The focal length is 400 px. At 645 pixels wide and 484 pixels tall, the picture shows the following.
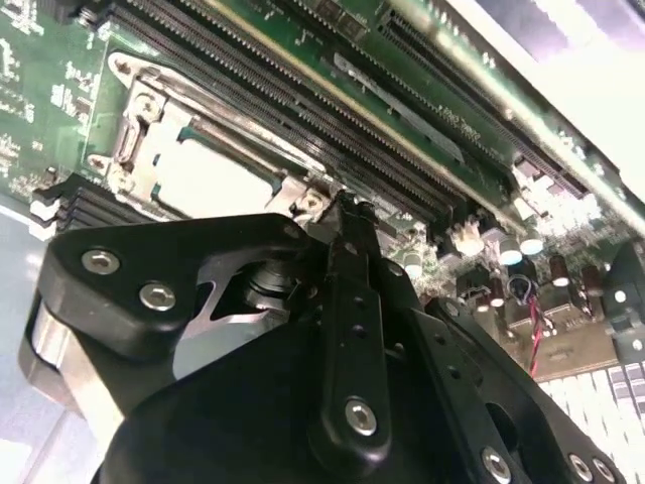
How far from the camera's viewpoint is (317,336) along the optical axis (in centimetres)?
8.4

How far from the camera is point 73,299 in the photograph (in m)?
0.067

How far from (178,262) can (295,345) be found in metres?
0.029

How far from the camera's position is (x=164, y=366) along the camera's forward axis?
0.071m

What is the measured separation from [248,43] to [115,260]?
80 millimetres

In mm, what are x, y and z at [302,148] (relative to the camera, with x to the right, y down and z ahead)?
(-6, -34, 147)

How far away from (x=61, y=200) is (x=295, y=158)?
0.111m

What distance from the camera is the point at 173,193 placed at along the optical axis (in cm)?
16.8

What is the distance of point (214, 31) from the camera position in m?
0.118

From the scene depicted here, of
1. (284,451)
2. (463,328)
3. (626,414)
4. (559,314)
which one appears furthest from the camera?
(559,314)

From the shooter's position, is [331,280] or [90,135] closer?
[331,280]

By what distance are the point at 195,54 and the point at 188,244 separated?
7.1cm

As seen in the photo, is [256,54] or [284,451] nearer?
[284,451]

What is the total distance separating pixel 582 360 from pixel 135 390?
177mm

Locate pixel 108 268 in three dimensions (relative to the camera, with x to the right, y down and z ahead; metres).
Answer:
(-0.038, 0.005, 0.071)

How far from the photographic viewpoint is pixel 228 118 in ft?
0.460

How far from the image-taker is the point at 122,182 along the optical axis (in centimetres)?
17.1

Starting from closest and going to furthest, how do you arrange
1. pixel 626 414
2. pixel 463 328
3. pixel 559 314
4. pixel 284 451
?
pixel 284 451 < pixel 463 328 < pixel 626 414 < pixel 559 314

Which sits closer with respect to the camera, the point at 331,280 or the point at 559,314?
the point at 331,280

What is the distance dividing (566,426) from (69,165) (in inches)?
8.03

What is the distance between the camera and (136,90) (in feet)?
0.446

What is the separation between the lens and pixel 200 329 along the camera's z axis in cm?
9.2

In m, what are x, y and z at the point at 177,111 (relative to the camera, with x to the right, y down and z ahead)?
(-0.050, -0.045, 0.138)
